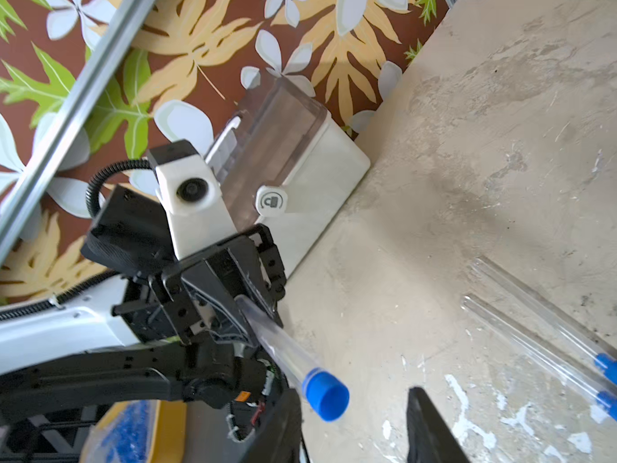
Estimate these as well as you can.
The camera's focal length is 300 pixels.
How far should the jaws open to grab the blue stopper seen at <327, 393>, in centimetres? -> Probably around 2.0 cm.
